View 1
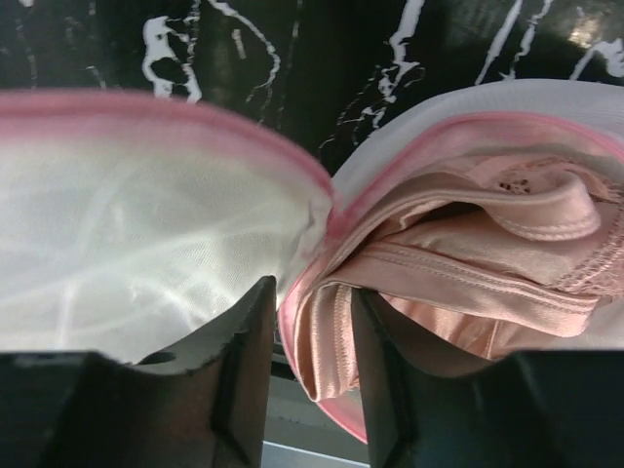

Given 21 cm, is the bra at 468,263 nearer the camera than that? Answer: Yes
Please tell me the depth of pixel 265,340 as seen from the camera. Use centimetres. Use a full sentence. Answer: Pixel 265,340 appears at a camera distance of 12.1 cm.
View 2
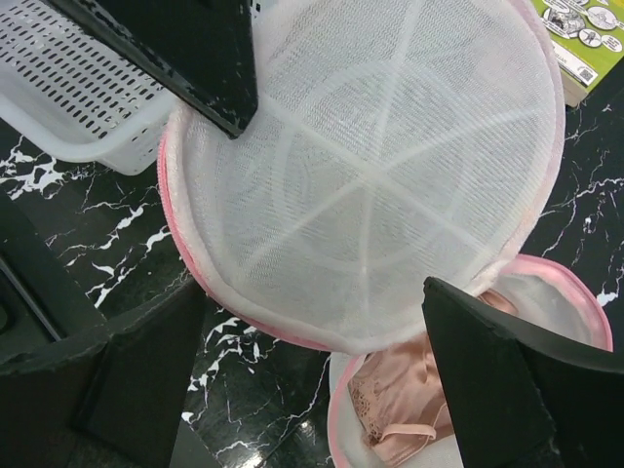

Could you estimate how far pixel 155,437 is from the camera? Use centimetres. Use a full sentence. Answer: In camera coordinates, pixel 155,437 has a depth of 10.4 cm.
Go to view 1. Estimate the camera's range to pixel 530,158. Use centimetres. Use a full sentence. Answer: Relative to the camera, pixel 530,158 sits at a depth of 13.0 cm.
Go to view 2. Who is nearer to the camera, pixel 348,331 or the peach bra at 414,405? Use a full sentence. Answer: Of pixel 348,331 and the peach bra at 414,405, nearest the camera position is pixel 348,331.
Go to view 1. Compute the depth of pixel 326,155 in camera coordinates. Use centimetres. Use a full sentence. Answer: The range from the camera to pixel 326,155 is 18.4 cm.
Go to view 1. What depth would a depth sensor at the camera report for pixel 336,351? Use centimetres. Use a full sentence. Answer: The estimated depth of pixel 336,351 from the camera is 15.7 cm.
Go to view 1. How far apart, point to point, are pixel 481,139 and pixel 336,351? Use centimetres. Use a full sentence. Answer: Measured in 3D, the distance from pixel 481,139 to pixel 336,351 is 9.9 cm.
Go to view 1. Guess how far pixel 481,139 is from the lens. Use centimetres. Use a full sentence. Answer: The camera's distance to pixel 481,139 comes out to 13.5 cm.
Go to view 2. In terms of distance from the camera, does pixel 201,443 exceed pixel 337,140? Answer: Yes
